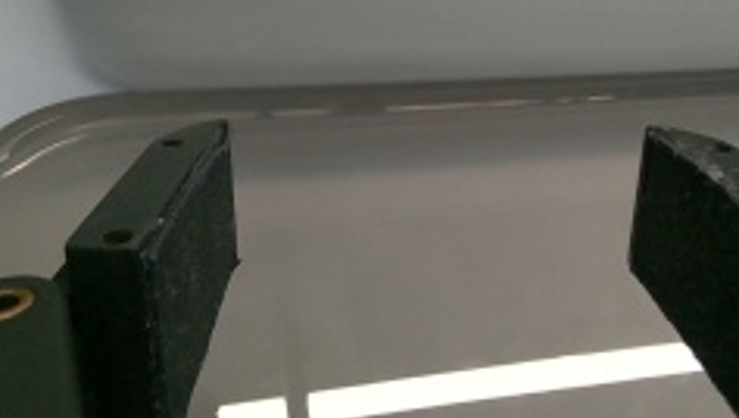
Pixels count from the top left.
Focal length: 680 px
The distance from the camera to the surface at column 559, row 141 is 0.194 m.
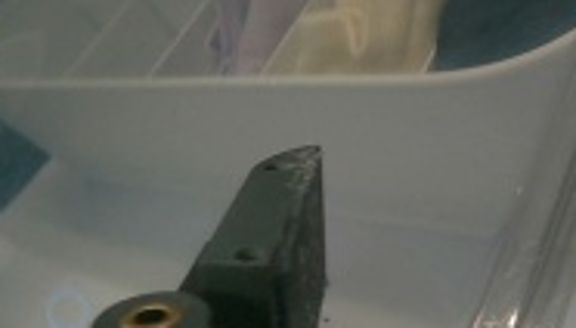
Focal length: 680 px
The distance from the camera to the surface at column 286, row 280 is 0.076 m.
